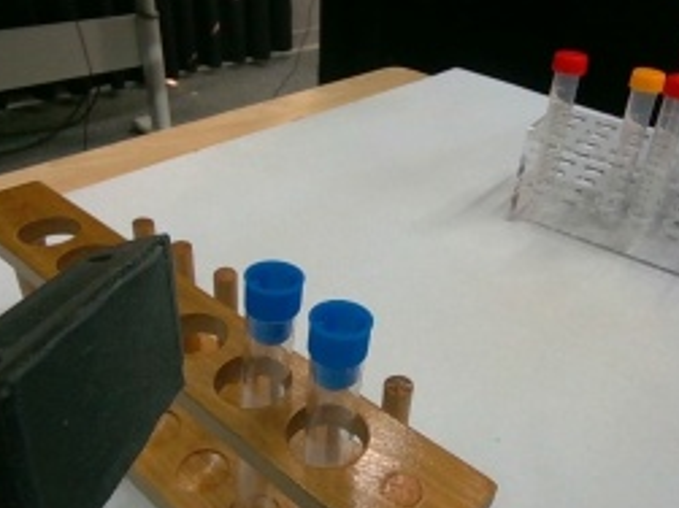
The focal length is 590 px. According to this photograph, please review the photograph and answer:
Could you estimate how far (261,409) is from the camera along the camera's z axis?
6.82 inches

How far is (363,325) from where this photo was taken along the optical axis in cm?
14.9

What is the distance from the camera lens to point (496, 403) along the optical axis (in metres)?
0.29

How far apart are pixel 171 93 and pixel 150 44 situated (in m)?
0.57

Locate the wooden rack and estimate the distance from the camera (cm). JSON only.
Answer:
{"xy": [399, 482], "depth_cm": 15.4}

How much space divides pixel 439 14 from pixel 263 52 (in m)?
1.42

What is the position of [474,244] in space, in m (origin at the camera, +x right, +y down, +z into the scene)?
(0.096, -0.007, 0.407)

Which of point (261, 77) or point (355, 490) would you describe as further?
point (261, 77)

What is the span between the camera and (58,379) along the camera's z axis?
6.4 centimetres

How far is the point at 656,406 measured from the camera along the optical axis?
287 mm

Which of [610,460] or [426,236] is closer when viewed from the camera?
[610,460]

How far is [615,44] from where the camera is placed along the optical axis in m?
1.07

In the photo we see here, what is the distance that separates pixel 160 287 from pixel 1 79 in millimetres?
1831

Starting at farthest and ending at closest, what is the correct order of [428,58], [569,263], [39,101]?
[39,101] → [428,58] → [569,263]

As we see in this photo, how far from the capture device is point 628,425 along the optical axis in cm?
27.6

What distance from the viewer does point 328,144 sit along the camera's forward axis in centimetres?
53.4

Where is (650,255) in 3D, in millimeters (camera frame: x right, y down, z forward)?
(215, 1, 385)

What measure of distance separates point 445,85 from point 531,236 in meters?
0.33
